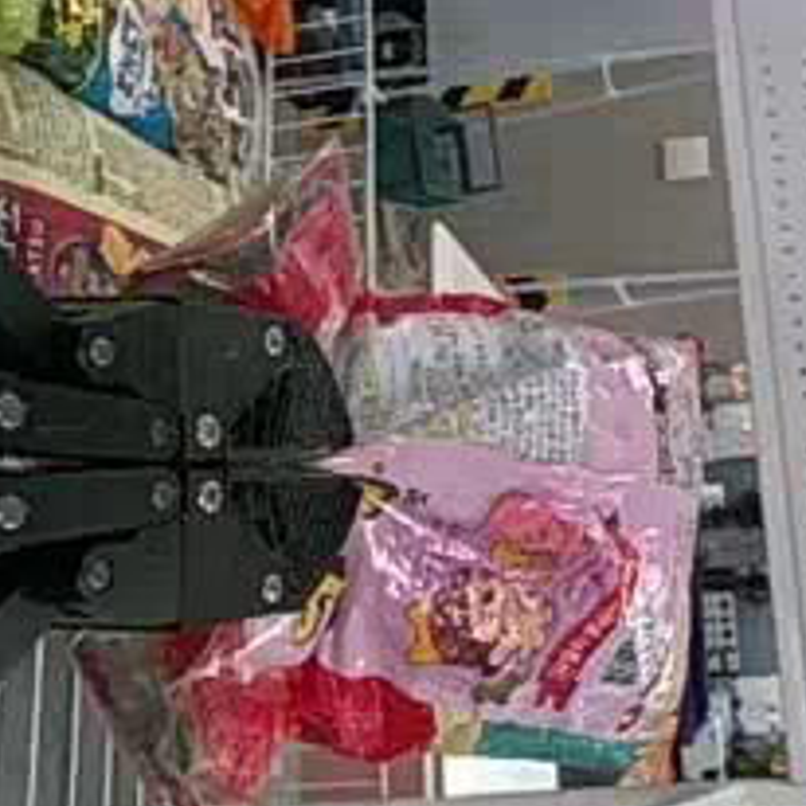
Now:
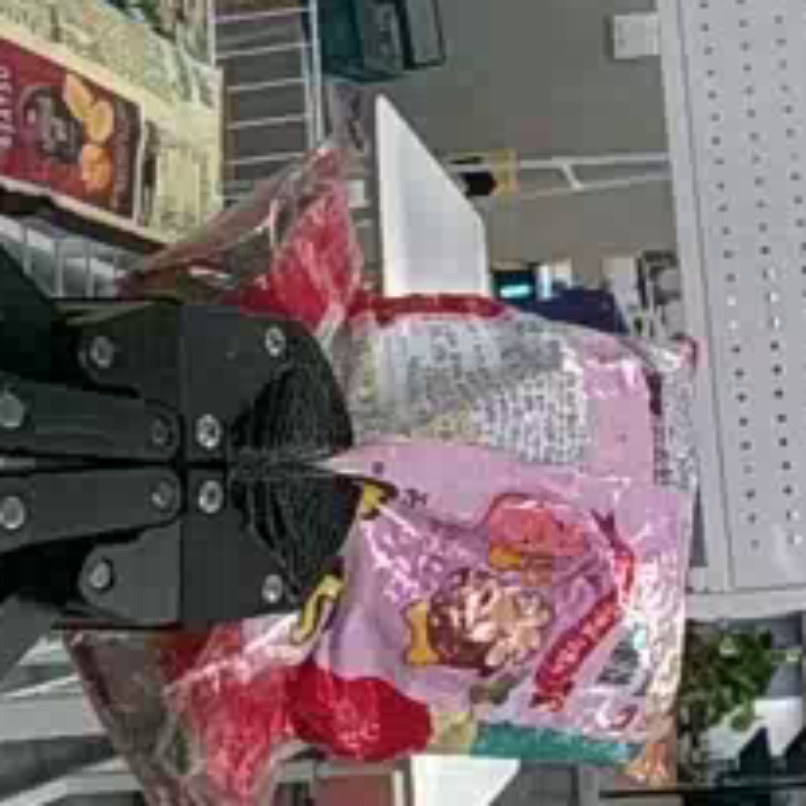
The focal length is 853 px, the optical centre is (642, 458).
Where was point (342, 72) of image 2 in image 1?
[401, 198]
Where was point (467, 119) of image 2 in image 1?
[525, 245]
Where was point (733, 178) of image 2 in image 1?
out of view
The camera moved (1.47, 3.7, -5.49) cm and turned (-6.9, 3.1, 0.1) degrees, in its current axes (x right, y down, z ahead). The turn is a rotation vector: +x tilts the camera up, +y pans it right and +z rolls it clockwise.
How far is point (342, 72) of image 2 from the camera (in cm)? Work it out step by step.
Match in image 1: (401, 198)
Lens distortion: small
With the camera's turn undone = (401, 198) rotated by (6.9, -3.1, -0.1) degrees = (337, 76)
Disparity in x = 337 − 342 = -5 px, too small to triangulate
Depth ≈ 191.1 cm
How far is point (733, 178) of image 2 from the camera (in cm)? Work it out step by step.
Match in image 1: out of view, so can't triangulate
Depth ≈ 57.4 cm
